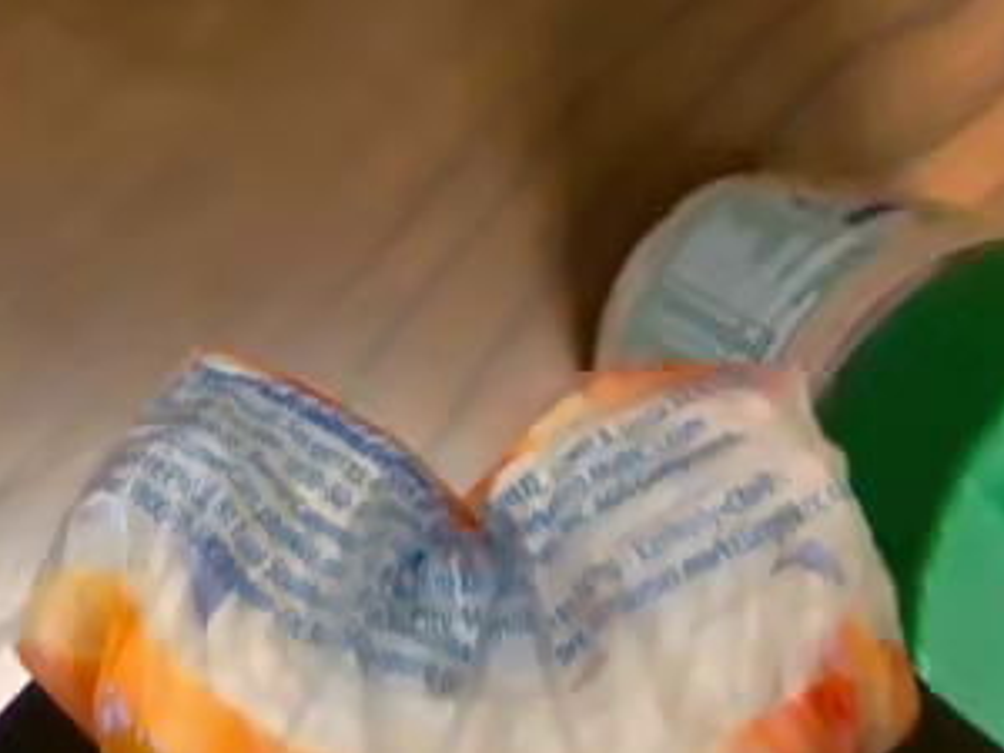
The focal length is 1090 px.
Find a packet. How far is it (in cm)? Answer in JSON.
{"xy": [339, 644], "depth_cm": 6.3}
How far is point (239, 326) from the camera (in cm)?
17.7
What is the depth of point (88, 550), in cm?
6.6
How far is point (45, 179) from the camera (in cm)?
16.3
